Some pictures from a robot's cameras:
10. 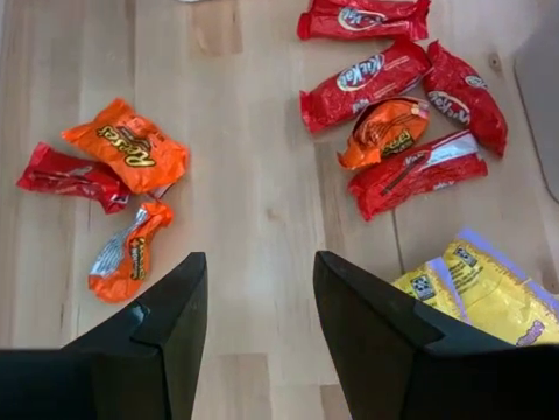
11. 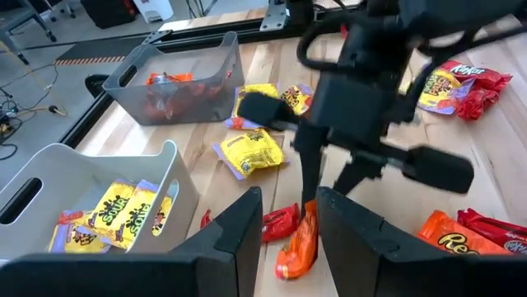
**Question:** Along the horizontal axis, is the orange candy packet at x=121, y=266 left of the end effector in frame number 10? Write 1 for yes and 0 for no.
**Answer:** 1

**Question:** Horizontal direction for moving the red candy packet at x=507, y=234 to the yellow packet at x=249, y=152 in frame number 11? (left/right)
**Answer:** left

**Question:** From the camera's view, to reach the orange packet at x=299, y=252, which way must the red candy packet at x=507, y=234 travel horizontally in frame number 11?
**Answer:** left

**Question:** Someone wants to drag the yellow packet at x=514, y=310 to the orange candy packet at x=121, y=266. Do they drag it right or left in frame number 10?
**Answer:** left

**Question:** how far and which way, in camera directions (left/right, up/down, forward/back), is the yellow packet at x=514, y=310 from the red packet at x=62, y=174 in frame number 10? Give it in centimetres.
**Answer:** right: 27.4, down: 8.0, back: 6.3

